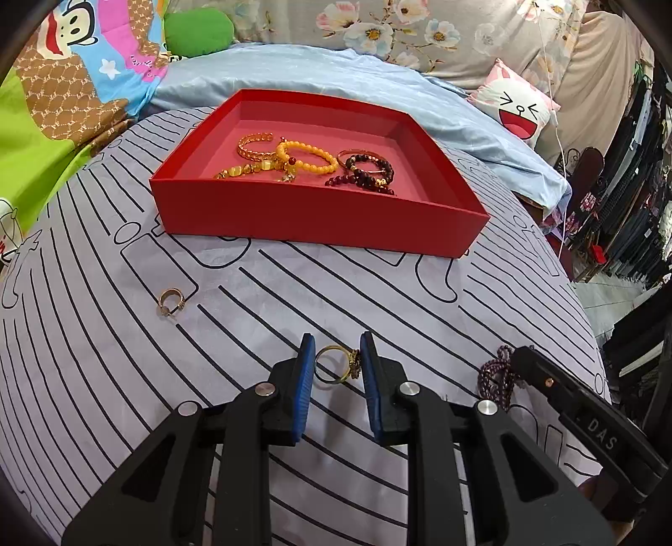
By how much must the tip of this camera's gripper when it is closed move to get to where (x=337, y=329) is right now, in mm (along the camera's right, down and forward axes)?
(1, -2, 18)

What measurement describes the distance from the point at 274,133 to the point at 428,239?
0.233 metres

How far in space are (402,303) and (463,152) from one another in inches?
15.60

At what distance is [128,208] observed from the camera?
0.555 ft

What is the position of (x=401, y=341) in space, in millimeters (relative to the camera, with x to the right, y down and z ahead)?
(40, 42, 151)

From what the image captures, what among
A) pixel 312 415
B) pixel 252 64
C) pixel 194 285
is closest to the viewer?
pixel 312 415

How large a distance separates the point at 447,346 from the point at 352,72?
2.525 feet

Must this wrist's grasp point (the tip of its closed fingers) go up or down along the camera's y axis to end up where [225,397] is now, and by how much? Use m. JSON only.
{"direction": "down", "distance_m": 0.028}

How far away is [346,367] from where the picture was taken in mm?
135

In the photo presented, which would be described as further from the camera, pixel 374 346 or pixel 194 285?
pixel 194 285

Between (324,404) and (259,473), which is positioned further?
(324,404)

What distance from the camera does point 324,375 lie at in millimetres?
130

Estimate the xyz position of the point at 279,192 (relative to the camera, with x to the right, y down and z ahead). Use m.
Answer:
(-0.033, -0.047, 0.144)

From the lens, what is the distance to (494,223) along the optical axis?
26.1 cm

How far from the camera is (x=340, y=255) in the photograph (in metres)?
0.182

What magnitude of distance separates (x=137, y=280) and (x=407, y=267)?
0.193m

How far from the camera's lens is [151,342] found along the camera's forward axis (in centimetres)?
11.6

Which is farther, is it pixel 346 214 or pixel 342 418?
pixel 346 214

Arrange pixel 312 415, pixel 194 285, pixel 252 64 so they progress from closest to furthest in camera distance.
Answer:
pixel 312 415 < pixel 194 285 < pixel 252 64

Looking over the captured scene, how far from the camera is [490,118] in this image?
81.1 cm

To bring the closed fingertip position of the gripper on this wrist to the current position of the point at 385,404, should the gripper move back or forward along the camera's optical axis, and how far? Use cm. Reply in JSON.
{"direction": "back", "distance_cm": 5.8}

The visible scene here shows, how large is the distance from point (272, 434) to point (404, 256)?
16.0 centimetres

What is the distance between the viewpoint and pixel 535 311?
0.623 ft

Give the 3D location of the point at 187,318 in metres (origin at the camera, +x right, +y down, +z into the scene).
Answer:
(-0.087, 0.027, 0.131)

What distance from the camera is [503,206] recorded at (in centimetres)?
29.9

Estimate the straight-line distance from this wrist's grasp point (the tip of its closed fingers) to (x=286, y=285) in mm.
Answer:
50

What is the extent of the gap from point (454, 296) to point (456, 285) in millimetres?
12
